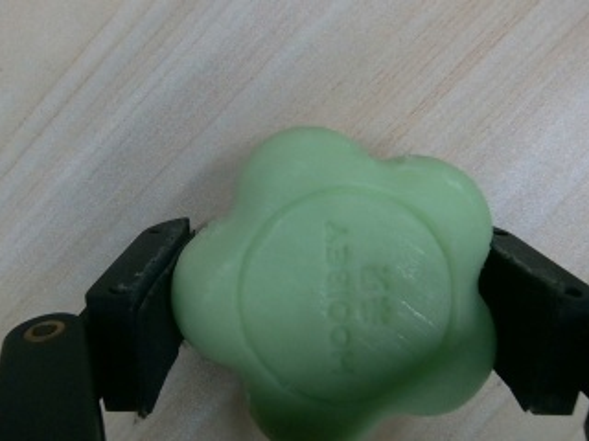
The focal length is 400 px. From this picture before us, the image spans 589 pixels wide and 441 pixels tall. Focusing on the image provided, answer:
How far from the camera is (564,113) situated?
10.6 cm

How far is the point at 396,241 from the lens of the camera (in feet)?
0.209

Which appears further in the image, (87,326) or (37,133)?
(37,133)

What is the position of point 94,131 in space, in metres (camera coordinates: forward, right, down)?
(0.104, -0.053, -0.024)

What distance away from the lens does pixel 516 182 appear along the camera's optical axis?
0.106m

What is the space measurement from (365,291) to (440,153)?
0.191ft

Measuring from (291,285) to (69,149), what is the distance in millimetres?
77

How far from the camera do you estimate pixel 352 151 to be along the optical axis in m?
0.069

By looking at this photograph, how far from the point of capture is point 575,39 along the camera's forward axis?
0.350ft

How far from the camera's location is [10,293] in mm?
104

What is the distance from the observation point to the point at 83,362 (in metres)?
0.057

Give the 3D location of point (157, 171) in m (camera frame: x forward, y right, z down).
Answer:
(0.104, -0.036, -0.013)

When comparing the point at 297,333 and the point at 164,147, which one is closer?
the point at 297,333

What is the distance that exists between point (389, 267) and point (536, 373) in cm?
3.4

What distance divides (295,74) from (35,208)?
0.255 ft

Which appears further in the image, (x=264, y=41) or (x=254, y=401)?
(x=264, y=41)

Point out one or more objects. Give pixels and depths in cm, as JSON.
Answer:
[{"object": "pale green flower-shaped soap", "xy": [334, 291], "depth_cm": 6.4}]

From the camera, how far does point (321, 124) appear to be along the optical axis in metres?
0.105
